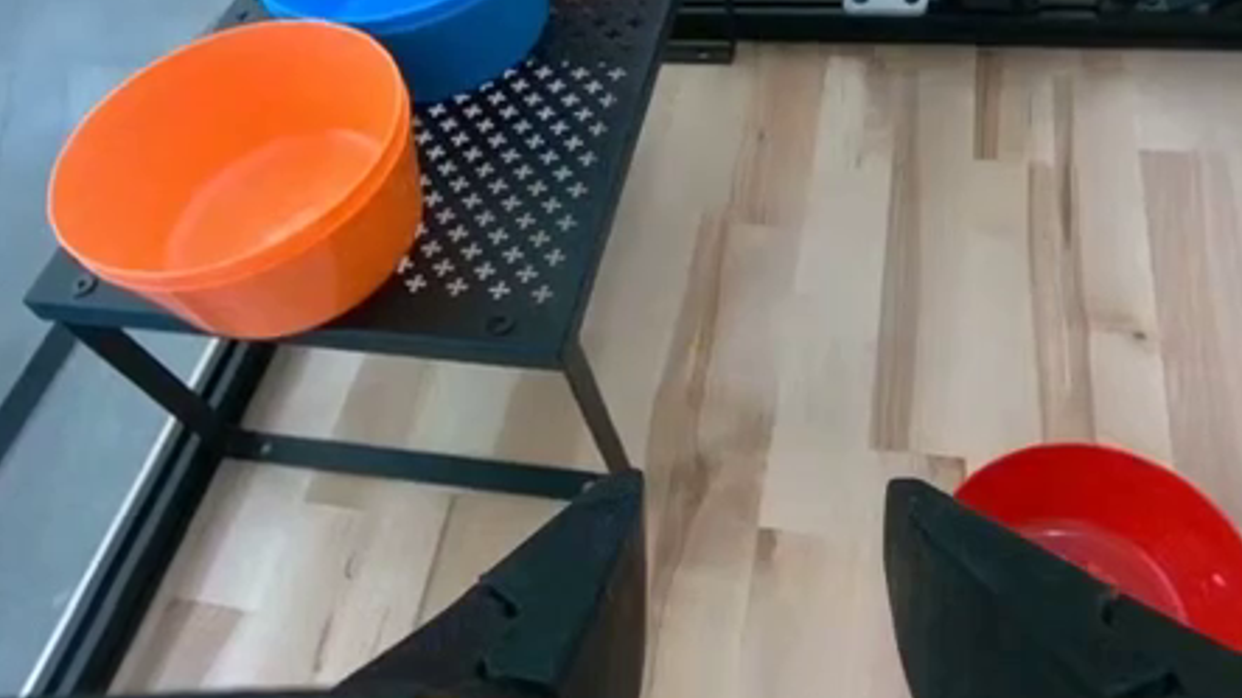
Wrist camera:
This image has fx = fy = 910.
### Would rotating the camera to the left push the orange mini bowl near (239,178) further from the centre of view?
no

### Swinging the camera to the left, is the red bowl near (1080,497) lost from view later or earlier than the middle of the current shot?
earlier

